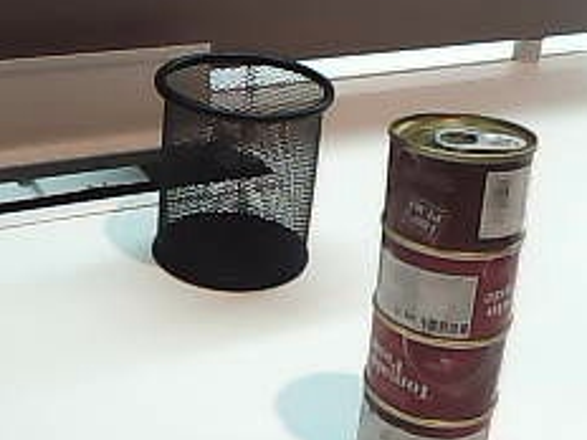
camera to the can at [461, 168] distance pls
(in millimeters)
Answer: Approx. 396 millimeters.
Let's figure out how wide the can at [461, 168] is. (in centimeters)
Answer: Approx. 5 centimeters.
